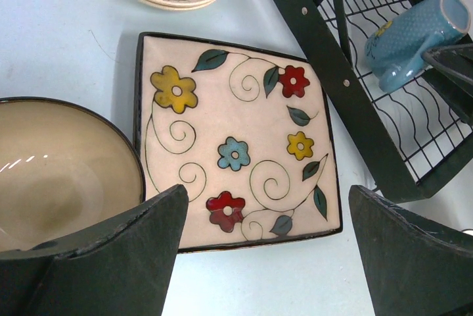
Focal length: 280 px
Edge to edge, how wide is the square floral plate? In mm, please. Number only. 209
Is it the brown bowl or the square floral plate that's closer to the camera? brown bowl
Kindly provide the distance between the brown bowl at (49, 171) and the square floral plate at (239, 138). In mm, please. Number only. 164
